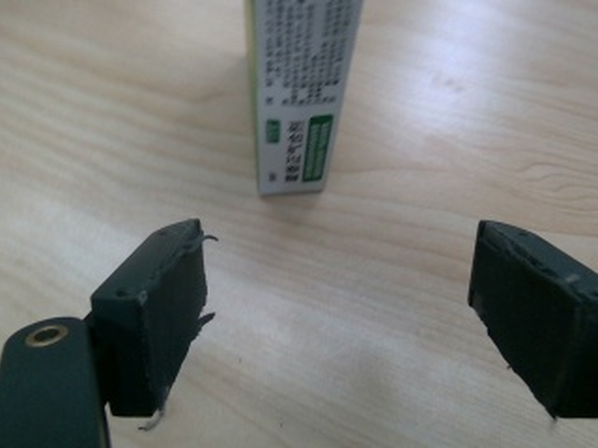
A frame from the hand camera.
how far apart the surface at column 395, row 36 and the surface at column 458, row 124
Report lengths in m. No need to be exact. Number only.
0.07
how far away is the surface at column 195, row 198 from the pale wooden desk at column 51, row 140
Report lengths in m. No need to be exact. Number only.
0.07
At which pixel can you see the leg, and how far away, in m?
Leg not found.
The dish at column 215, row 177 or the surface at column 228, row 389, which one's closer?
Not visible.
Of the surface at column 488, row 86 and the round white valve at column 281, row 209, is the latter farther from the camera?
No round white valve visible.
